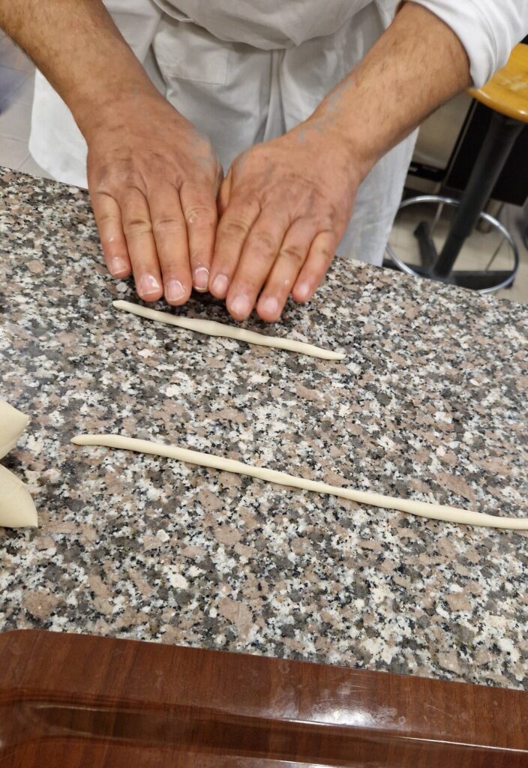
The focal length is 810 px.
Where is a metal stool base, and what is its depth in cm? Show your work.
Position in the image: (458, 277)
Edges: (398, 209), (514, 280)
Size in the image = sqrt((514 - 398)^2 + (280 - 209)^2) = 136 px
Physical size ≈ 32.1 cm
Distance = focal length * physical size / size in the image = 810 * 32.1 / 136 = 191.2 cm
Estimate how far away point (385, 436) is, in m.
0.692
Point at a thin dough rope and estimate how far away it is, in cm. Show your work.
Position in the image: (228, 331)
Edges: (112, 303), (343, 358)
Size in the image = sqrt((343 - 112)^2 + (358 - 303)^2) = 237 px
Physical size ≈ 21.3 cm
Distance = focal length * physical size / size in the image = 810 * 21.3 / 237 = 72.8 cm
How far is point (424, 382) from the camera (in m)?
0.739
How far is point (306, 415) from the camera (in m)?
0.689
